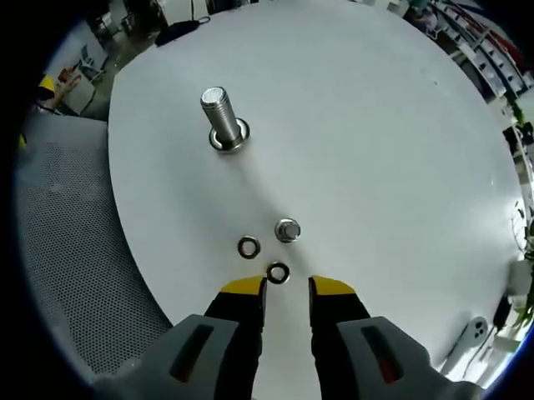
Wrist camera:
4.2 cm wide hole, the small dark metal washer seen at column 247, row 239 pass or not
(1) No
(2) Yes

(2)

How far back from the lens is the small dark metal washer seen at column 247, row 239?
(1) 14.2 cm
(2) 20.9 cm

(1)

